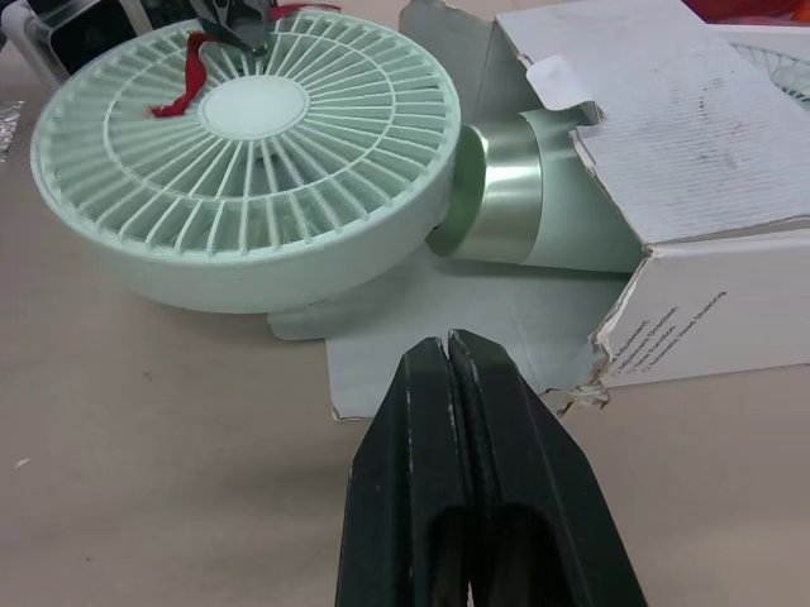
Measured across, the fan at pixel x=255, y=166 comes to 125 mm.
